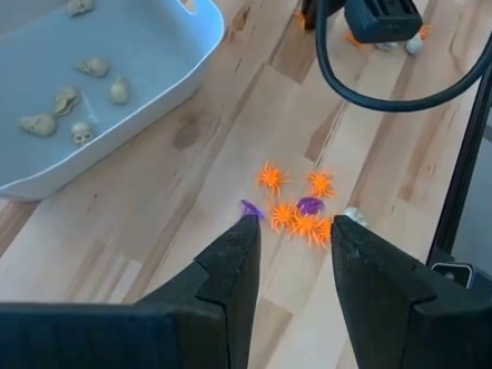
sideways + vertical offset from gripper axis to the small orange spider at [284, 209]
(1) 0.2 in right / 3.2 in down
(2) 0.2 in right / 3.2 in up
1
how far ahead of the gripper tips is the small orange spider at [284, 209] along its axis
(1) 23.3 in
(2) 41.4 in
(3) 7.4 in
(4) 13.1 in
3
